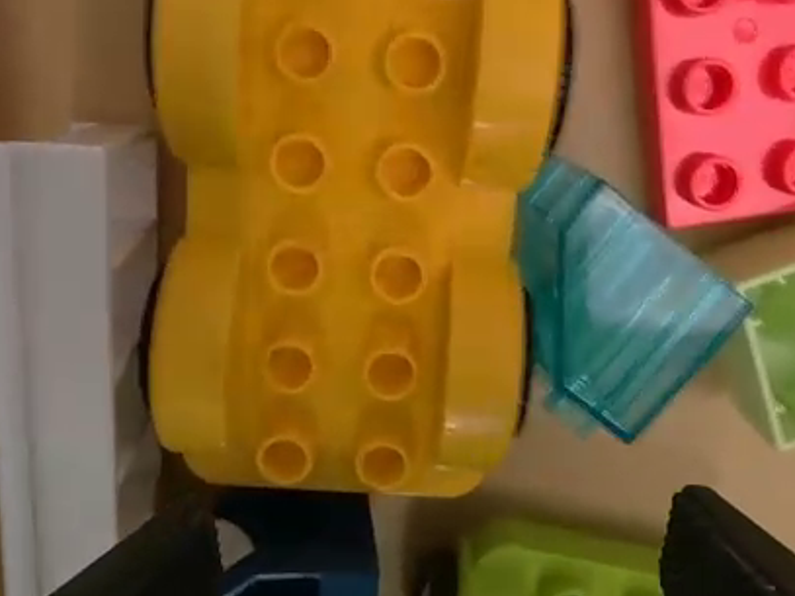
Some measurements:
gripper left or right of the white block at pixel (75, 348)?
right
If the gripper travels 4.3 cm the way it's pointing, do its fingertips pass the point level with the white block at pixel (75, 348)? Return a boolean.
true
